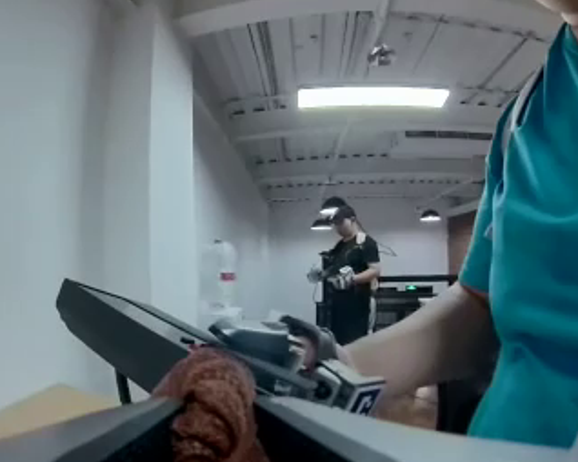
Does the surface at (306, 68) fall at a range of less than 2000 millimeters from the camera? no
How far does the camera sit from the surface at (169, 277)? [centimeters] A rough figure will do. Estimated at 115 centimeters.
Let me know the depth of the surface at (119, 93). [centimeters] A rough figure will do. Roughly 106 centimeters.
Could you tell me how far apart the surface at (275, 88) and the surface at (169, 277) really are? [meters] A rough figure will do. Looks like 2.27 meters.
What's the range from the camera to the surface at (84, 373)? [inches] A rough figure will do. Around 32 inches.
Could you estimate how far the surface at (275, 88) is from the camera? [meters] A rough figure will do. That's 2.66 meters.
